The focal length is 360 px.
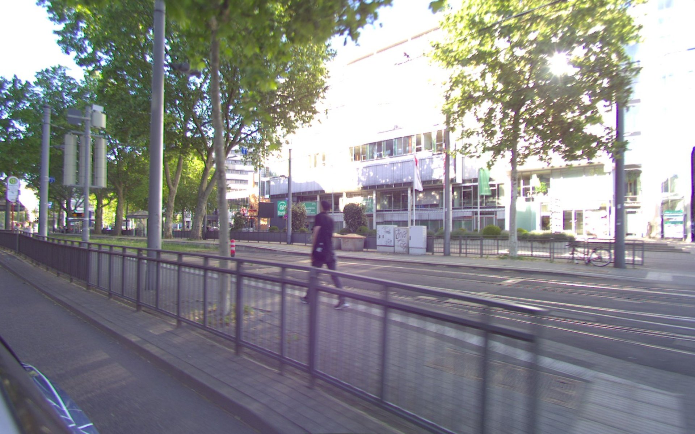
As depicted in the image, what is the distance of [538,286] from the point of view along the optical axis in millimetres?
9170

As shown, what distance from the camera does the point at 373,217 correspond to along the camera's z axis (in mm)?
52029

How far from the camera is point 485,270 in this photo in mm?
12227

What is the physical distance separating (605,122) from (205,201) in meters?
27.0

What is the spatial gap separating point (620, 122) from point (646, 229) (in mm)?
29737

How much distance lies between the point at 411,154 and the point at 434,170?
3.82 meters

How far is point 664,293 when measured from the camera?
823 centimetres

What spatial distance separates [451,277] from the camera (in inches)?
414

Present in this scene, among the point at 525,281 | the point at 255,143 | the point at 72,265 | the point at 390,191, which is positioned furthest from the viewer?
the point at 390,191

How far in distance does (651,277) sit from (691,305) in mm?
4731

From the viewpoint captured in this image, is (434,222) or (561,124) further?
(434,222)

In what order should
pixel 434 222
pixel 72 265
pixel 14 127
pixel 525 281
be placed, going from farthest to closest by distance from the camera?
pixel 434 222, pixel 14 127, pixel 525 281, pixel 72 265

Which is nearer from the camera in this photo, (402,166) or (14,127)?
(14,127)

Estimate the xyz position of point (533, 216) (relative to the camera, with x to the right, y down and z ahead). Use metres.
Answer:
(19.72, 0.11, 37.22)

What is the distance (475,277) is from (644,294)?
3830 mm

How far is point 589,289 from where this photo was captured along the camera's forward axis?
342 inches

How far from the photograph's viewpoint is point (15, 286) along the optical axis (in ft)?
27.5

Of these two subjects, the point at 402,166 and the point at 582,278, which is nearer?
the point at 582,278

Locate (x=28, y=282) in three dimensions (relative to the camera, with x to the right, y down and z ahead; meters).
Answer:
(-7.36, 1.53, 8.48)

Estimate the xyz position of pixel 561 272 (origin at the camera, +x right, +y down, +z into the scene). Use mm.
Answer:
(6847, 1732, 11243)

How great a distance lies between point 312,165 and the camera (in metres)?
56.9

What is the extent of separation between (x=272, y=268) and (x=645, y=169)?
129 ft

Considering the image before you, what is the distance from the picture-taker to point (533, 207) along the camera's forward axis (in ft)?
122
